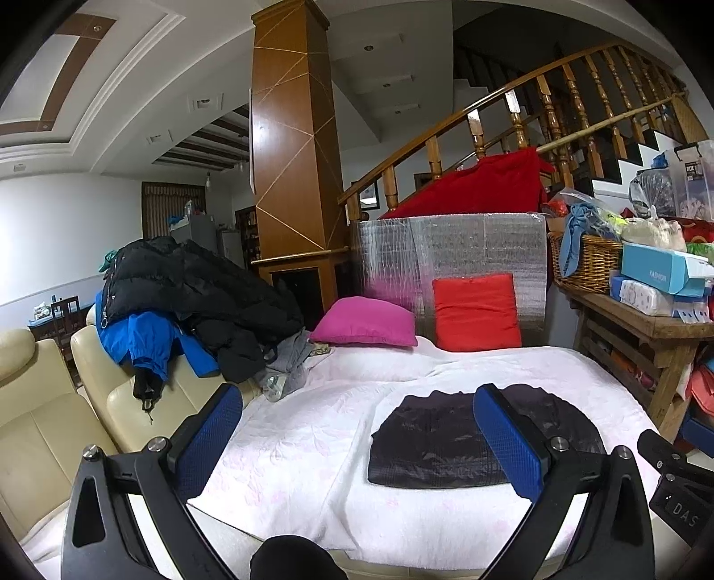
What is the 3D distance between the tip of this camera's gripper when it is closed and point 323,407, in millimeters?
700

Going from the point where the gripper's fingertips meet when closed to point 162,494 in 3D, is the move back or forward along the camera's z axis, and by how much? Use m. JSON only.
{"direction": "back", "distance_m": 0.084}

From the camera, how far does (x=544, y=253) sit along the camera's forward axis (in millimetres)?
1057

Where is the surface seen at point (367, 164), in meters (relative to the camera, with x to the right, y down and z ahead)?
(0.190, -2.264, 3.992)

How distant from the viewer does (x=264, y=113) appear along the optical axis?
1.100m

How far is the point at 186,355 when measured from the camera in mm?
649

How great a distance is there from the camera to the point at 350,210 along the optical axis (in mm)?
1363

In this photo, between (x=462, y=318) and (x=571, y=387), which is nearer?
(x=571, y=387)

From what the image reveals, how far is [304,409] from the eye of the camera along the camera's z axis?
765 millimetres

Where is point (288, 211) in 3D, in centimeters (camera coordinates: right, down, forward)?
(-31.0, -43.4, 119.1)

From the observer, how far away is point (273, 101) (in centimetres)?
107.5

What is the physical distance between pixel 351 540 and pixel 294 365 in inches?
24.86

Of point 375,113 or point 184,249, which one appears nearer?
point 184,249

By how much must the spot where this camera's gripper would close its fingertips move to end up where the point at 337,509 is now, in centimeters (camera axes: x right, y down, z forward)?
(-3.3, 34.1, 27.4)

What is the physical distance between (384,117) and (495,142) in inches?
86.72

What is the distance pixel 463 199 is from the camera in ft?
3.804

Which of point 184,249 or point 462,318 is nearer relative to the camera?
point 184,249

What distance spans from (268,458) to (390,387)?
44.0cm

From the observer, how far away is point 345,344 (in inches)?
40.29

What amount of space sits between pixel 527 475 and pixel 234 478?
623 millimetres

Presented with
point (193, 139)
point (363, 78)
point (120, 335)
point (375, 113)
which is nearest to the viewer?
point (120, 335)

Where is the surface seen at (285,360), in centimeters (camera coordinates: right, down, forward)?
(-23.3, 18.1, 87.9)

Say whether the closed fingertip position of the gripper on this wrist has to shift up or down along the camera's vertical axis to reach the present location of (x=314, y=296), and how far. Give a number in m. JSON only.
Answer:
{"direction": "up", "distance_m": 0.074}

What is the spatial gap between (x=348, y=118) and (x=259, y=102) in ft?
8.084

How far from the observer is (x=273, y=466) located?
52.2cm

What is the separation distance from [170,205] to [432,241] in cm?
418.9

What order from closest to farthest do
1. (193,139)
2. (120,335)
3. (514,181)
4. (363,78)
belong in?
1. (120,335)
2. (514,181)
3. (363,78)
4. (193,139)
